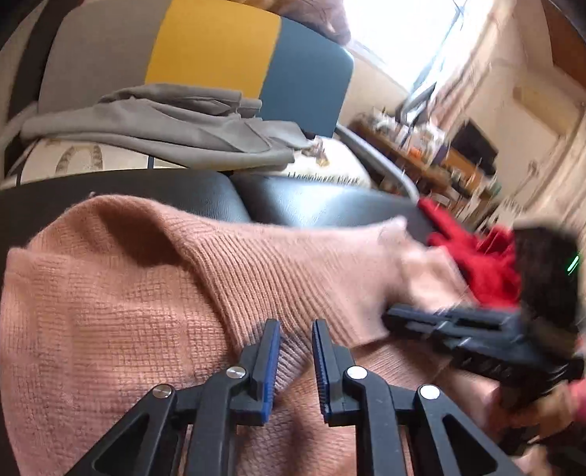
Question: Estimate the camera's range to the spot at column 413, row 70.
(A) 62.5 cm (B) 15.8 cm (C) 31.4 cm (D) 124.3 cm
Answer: D

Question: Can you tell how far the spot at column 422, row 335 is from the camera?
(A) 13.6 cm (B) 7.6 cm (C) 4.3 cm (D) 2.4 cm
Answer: A

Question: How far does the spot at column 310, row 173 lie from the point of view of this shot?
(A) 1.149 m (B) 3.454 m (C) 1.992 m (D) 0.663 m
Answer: D

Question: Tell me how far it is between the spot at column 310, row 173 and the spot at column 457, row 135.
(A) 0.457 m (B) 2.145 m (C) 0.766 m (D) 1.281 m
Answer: B

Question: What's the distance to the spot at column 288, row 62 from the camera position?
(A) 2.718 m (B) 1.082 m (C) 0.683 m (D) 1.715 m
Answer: C

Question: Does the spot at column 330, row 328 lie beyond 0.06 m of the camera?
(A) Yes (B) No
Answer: A

